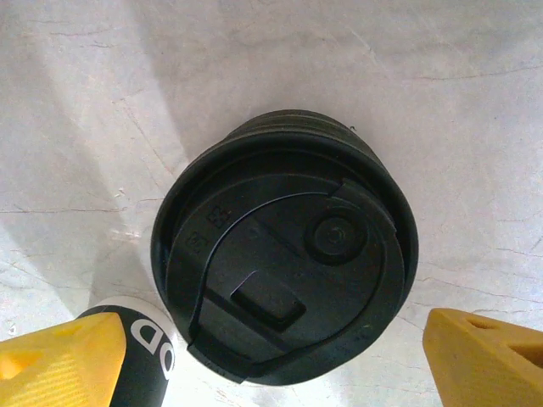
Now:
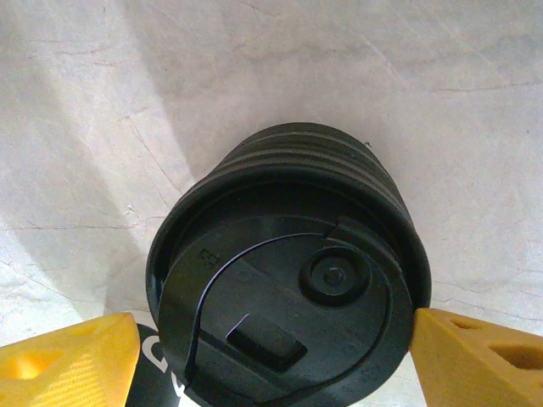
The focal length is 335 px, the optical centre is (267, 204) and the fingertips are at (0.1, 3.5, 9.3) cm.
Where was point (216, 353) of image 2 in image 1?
[220, 311]
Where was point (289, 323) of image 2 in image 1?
[292, 280]
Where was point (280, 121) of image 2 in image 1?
[271, 106]
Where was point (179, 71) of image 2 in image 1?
[175, 54]
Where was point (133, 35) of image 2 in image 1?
[131, 18]
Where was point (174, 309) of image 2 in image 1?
[183, 265]
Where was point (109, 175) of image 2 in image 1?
[101, 158]
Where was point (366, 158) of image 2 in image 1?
[356, 138]
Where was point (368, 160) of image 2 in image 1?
[357, 139]
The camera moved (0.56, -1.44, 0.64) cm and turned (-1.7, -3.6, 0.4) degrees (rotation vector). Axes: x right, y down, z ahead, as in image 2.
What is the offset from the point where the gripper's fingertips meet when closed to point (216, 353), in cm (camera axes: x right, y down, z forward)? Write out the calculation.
In image 1: (220, 311)
Lens distortion: small
Without the rotation = (220, 311) rotated by (1.7, 3.6, -0.4) degrees = (242, 300)
Parallax in y = 300 - 353 = -53 px
Pixels from centre = 300 - 204 = 96 px
Depth = (focal length * move down - pixels from centre * move ahead) / parallax = (335 * (-1.44) - 96 * 0.64) / (-53) = (-482.4 - 61.44) / (-53) = -543.84 / (-53) = 10.3 cm
Right of the camera = (x - centre x) * depth / focal length = (216 - 267) * 10.3 / 335 = -1.6 cm
Down from the camera = (y - centre y) * depth / focal length = (353 - 204) * 10.3 / 335 = 4.6 cm
From the fingertips = (right, down, depth) - fingertips = (-1.6, 4.6, 10.3) - (0.1, 3.5, 9.3) = (-1.7, 1.1, 1.0) cm
Between the fingers? maybe
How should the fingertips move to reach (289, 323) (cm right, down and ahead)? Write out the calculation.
In image 1: (292, 280)
Lens distortion: small
Without the rotation = (292, 280) rotated by (1.7, 3.6, -0.4) degrees = (314, 270)
Parallax in y = 270 - 323 = -53 px
Pixels from centre = 270 - 204 = 66 px
Depth = (focal length * move down - pixels from centre * move ahead) / parallax = (335 * (-1.44) - 66 * 0.64) / (-53) = (-482.4 - 42.24) / (-53) = -524.64 / (-53) = 9.9 cm
Right of the camera = (x - centre x) * depth / focal length = (289 - 267) * 9.9 / 335 = 0.7 cm
Down from the camera = (y - centre y) * depth / focal length = (323 - 204) * 9.9 / 335 = 3.5 cm
From the fingertips = (right, down, depth) - fingertips = (0.7, 3.5, 9.9) - (0.1, 3.5, 9.3) = (0.6, 0.0, 0.6) cm
Between the fingers? maybe
